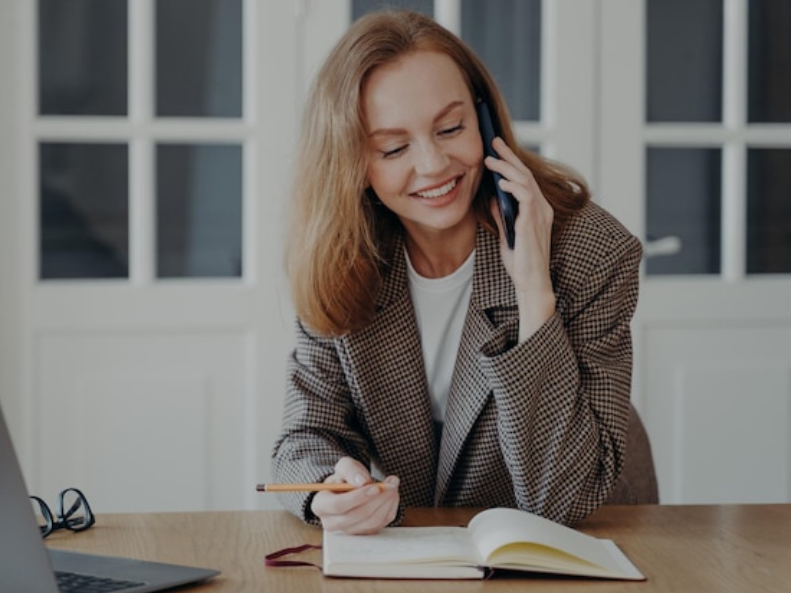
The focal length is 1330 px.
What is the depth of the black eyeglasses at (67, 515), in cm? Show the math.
Edge pixels: (39, 527), (95, 516)
Actual size: about 6.9 cm
Apparent size = sqrt((95 - 39)^2 + (527 - 516)^2) = 57 px
Depth = focal length * actual size / apparent size = 1330 * 6.9 / 57 = 161.0 cm
